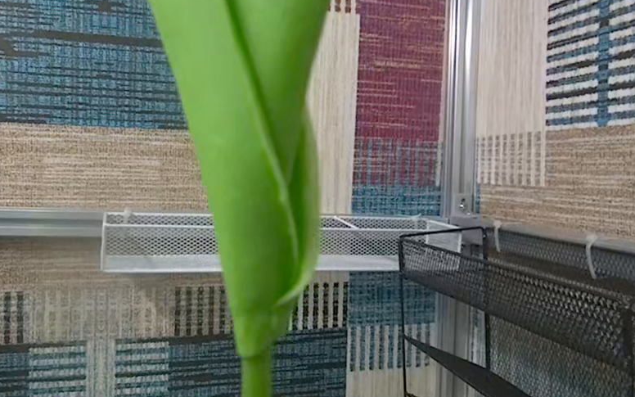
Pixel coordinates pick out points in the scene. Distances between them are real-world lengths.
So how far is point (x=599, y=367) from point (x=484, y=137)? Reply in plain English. ~307 mm
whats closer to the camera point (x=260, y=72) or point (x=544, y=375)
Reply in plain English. It's point (x=260, y=72).
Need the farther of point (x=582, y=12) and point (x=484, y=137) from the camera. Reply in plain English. Point (x=484, y=137) sits farther back.
